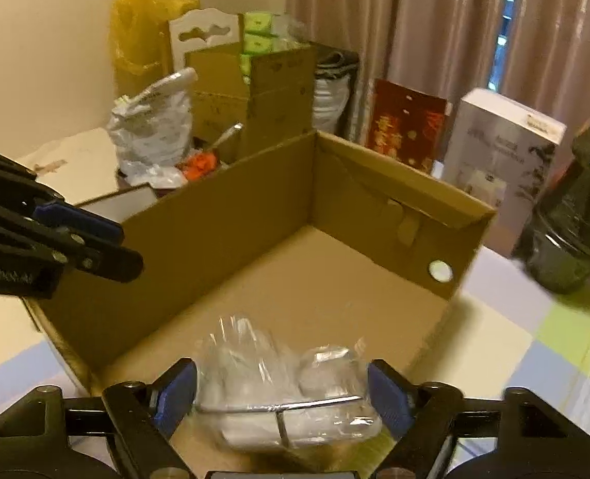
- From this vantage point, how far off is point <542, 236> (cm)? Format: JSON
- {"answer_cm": 40.8}
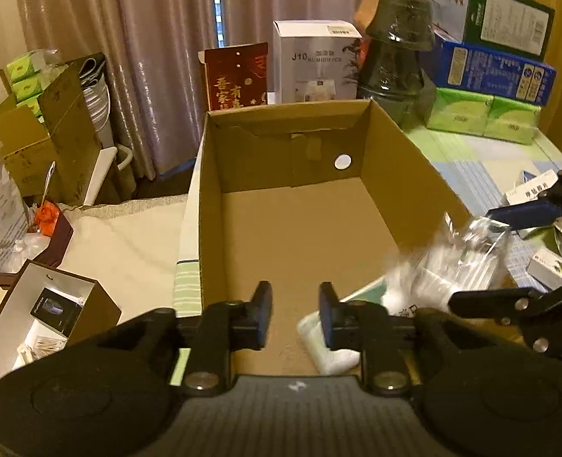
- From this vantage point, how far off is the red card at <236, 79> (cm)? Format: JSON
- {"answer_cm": 46.9}
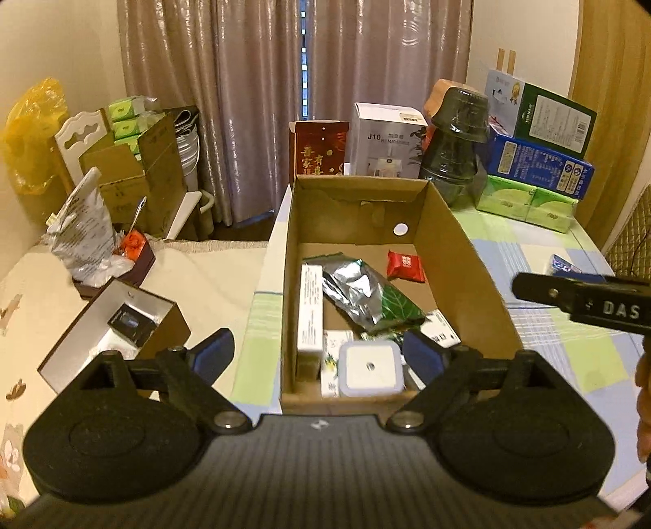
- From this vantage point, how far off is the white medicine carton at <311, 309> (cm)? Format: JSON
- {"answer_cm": 32.3}
